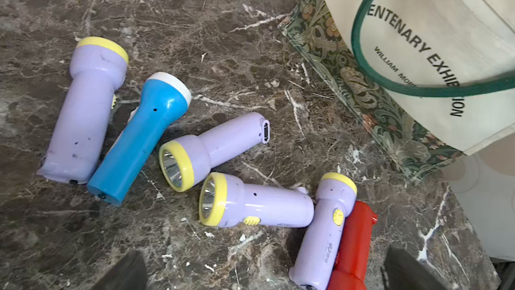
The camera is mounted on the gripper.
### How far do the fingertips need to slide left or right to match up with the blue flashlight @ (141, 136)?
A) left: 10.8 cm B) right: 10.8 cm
A

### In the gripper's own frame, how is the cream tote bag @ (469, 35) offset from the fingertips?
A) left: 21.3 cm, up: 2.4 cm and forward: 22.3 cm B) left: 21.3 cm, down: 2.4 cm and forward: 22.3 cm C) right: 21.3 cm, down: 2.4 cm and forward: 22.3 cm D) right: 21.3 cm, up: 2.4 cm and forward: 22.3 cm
D

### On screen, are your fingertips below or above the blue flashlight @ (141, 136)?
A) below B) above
A

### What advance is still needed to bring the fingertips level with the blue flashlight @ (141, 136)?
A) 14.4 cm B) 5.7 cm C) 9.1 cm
A

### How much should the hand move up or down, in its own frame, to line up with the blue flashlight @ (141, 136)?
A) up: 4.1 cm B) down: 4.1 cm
B

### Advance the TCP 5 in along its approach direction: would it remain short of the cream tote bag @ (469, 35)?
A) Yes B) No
A

